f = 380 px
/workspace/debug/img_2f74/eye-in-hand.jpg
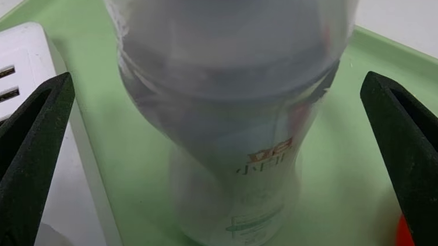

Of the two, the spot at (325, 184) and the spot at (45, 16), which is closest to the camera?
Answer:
the spot at (325, 184)
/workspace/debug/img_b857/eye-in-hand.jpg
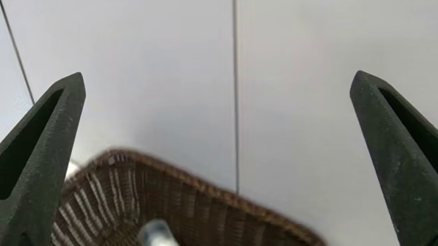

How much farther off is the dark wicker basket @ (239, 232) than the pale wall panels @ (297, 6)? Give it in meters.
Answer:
0.149 m
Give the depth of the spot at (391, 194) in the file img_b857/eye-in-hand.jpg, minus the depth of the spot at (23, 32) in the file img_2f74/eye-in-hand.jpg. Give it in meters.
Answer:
-0.074 m
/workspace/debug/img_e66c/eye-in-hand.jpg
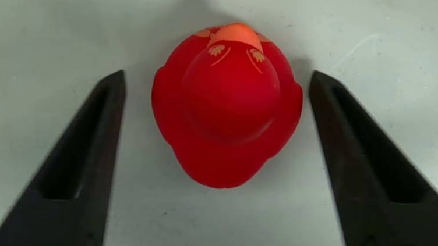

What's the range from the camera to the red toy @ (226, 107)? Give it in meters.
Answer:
0.095 m
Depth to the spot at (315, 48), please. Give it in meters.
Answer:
0.129 m
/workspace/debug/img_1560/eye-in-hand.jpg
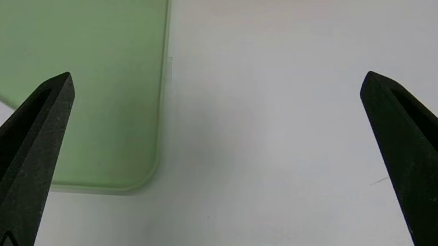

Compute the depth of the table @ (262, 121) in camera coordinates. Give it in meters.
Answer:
0.364 m
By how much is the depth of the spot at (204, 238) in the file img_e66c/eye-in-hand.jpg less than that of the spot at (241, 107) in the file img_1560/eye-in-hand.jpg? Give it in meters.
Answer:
0.213 m
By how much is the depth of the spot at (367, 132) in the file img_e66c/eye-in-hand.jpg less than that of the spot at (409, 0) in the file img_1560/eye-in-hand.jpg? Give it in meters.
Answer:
0.285 m
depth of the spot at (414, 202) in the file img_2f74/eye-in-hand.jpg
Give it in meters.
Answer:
0.093 m
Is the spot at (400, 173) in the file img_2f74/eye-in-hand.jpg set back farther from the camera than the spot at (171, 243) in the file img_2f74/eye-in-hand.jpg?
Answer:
no
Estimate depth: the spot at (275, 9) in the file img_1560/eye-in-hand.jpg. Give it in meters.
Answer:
0.395 m
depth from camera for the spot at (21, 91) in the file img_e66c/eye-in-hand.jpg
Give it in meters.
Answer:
0.137 m
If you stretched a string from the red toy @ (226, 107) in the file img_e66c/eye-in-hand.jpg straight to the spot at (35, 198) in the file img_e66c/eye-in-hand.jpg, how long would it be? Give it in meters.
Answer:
0.048 m
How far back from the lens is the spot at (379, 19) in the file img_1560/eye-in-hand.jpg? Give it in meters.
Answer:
0.384 m
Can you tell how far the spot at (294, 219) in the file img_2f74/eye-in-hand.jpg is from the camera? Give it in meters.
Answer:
0.160 m
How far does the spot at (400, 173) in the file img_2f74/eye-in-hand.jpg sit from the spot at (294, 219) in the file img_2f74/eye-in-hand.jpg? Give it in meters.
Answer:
0.067 m
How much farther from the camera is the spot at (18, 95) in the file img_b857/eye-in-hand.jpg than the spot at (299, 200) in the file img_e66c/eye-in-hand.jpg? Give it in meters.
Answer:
0.434 m
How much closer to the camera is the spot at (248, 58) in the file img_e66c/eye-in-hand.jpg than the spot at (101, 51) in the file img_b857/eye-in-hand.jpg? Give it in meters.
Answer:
0.347 m
